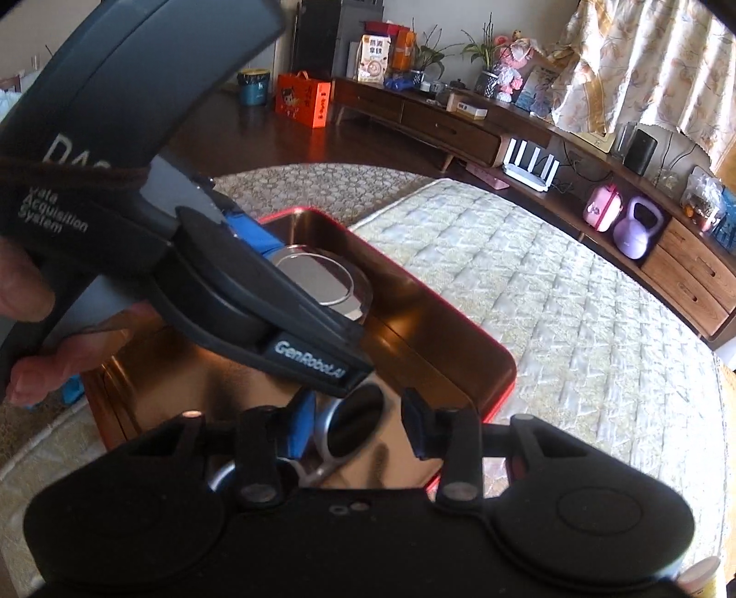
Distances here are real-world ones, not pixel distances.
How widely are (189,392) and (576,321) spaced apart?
339mm

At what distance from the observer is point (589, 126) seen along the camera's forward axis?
1158mm

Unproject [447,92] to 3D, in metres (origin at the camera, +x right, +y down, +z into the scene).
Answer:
(0.436, -1.112, 1.422)

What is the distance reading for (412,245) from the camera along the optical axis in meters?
0.33

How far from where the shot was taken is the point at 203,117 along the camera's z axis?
2.01m

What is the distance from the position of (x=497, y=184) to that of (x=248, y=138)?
4.722 feet

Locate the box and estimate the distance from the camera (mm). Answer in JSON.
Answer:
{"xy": [496, 364], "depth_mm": 176}

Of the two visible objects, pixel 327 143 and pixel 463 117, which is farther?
pixel 327 143

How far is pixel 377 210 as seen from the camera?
0.36 m

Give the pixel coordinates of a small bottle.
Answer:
[698, 575]

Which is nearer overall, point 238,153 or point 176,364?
point 176,364

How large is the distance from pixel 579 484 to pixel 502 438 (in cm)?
3.4

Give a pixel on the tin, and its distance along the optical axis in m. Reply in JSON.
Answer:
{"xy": [316, 277], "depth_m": 0.205}

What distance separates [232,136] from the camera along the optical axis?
5.756ft

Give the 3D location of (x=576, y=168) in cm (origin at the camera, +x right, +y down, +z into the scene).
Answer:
(111.3, -75.4, 140.1)

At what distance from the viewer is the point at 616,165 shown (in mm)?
1093

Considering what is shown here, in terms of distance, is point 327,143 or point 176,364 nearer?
point 176,364

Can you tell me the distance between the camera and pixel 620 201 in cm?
111.6

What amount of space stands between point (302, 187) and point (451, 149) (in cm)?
144.4

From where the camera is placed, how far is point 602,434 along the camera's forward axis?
0.21 m
